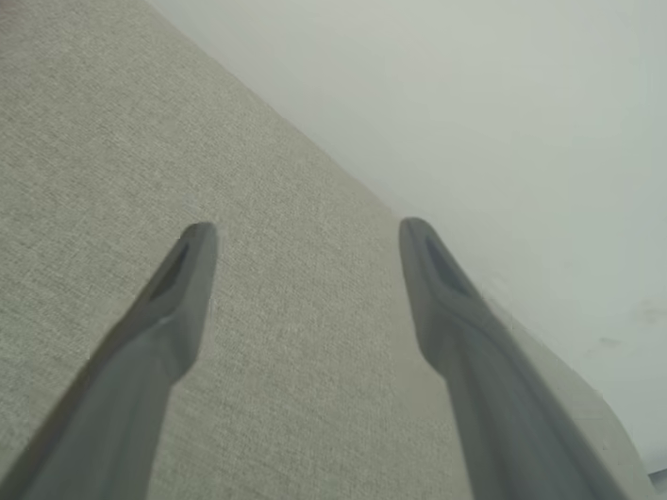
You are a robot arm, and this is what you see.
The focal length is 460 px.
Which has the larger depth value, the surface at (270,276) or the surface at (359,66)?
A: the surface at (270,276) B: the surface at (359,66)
B
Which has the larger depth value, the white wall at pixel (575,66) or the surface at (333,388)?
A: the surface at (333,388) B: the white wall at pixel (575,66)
B
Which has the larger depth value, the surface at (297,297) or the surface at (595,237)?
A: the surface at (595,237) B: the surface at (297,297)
A
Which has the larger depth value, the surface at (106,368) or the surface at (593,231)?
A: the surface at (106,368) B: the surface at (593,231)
B
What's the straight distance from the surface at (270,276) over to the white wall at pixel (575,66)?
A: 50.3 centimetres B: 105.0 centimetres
A
